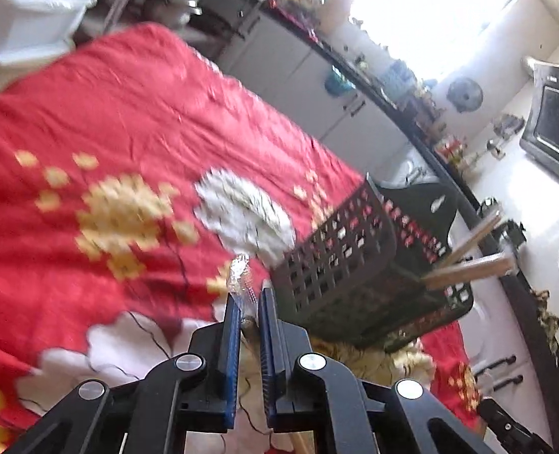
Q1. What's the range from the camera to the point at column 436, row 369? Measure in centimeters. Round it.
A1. Approximately 35 centimeters

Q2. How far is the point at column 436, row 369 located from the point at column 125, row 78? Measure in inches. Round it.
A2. Approximately 21 inches

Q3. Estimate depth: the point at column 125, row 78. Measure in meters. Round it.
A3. Approximately 0.30 meters

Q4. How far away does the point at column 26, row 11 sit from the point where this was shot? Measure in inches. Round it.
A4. Approximately 15 inches

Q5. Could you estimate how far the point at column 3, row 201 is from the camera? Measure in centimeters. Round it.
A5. Approximately 13 centimeters

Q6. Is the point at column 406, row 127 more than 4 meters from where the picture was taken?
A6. No

